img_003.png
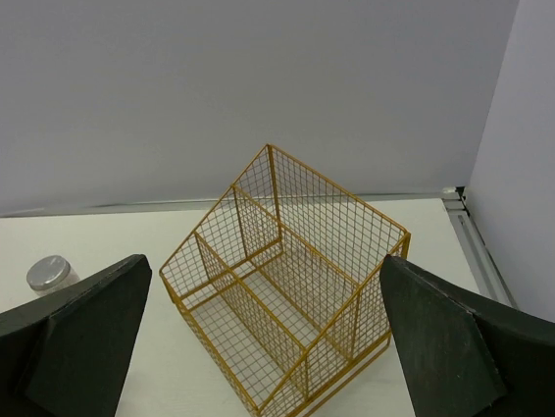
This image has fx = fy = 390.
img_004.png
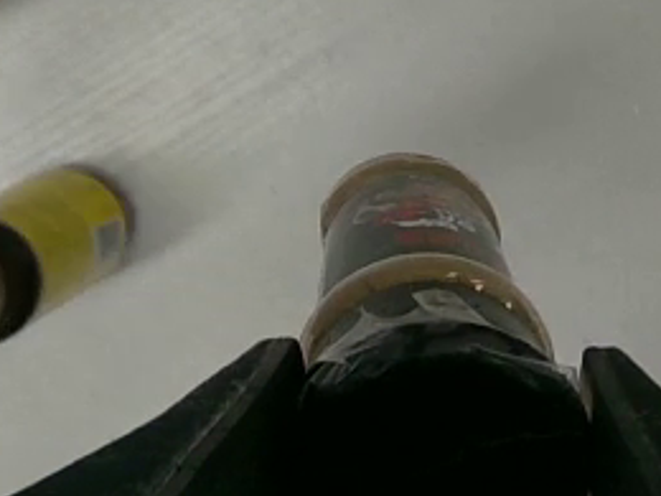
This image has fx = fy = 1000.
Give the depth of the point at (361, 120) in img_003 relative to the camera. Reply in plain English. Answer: The point at (361, 120) in img_003 sits about 0.713 meters away.
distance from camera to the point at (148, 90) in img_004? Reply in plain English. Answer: It's roughly 0.380 meters from the lens.
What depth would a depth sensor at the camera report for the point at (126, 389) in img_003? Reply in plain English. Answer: 0.554 meters.
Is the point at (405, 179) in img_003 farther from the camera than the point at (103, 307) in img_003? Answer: Yes.
